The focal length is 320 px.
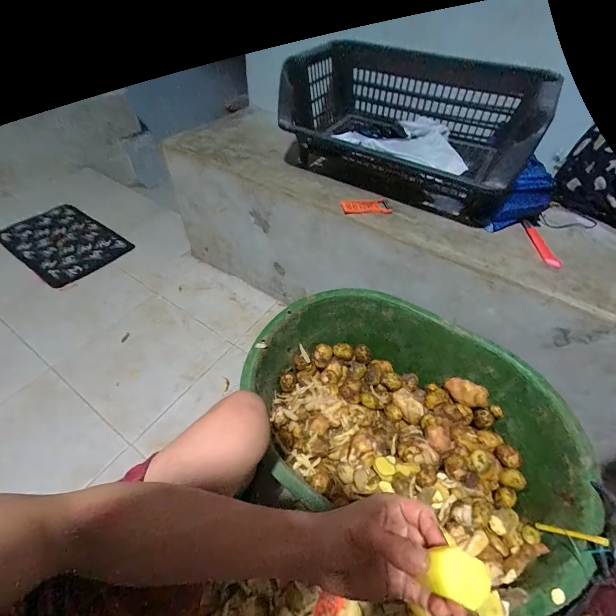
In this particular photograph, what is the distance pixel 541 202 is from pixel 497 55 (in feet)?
2.512

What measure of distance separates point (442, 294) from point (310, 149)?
0.576 m

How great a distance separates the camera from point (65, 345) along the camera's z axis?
1041mm

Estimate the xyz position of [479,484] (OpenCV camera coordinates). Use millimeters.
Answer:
(353, 363, 652)

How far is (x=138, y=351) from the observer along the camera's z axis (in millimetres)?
1037

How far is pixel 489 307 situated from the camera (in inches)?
28.31

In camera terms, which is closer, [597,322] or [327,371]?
[597,322]

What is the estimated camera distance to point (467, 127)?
36.71 inches

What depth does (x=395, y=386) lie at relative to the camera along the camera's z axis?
35.81 inches

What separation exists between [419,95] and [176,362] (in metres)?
1.106

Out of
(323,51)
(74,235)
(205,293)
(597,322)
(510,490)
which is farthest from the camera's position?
(74,235)

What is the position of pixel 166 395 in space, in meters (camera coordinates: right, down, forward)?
(-0.430, 0.266, 0.965)

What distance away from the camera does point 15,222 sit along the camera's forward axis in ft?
4.440

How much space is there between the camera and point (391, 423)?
83.6 cm

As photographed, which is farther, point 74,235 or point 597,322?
point 74,235

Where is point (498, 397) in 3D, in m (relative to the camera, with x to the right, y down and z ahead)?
(0.460, 0.216, 0.766)

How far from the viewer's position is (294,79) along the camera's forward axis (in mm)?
793

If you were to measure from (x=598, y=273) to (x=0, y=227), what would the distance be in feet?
6.766

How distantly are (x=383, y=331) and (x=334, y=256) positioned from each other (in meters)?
0.252

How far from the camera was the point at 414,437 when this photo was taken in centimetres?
77.0

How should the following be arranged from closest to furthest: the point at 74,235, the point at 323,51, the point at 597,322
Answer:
the point at 597,322 → the point at 323,51 → the point at 74,235

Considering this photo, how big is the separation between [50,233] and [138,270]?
49.2 cm

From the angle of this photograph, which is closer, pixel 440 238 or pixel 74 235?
pixel 440 238
